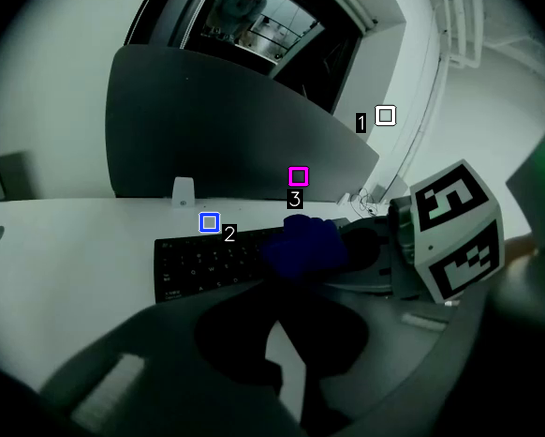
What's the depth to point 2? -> 24.4 centimetres.
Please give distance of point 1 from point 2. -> 82.0 centimetres.
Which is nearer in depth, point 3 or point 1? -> Point 3.
